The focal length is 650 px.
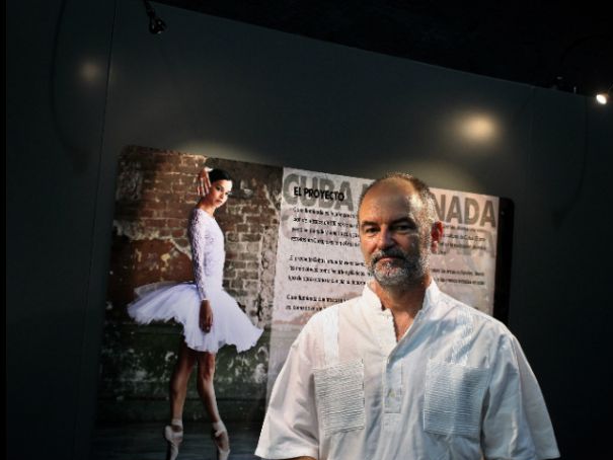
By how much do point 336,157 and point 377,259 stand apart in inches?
30.6

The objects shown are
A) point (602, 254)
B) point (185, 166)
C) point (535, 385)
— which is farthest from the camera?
point (602, 254)

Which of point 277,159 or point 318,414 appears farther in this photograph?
point 277,159

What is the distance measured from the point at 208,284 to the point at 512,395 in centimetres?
122

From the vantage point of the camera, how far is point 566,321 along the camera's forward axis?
327cm

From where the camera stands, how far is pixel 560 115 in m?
3.35

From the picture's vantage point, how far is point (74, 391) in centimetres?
245

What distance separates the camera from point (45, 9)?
2523 millimetres

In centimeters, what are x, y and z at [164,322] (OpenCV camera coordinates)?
(-55, 36, 255)

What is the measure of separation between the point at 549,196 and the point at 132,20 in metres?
2.15

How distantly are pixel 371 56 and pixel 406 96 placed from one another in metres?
0.25

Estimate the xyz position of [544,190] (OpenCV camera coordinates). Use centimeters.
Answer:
(122, -20, 329)

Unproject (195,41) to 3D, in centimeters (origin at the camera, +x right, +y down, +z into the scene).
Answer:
(-46, -78, 271)

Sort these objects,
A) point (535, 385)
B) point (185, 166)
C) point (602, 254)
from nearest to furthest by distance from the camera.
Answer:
point (535, 385) → point (185, 166) → point (602, 254)

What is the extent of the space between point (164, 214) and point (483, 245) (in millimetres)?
1496

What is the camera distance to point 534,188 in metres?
3.27

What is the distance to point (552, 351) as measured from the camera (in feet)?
10.6

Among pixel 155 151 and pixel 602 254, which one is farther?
pixel 602 254

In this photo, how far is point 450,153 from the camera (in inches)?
122

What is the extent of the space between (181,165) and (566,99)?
205 cm

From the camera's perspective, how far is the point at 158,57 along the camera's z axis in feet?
8.70

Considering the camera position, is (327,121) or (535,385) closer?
(535,385)

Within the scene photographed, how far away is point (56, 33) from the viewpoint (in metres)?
2.53
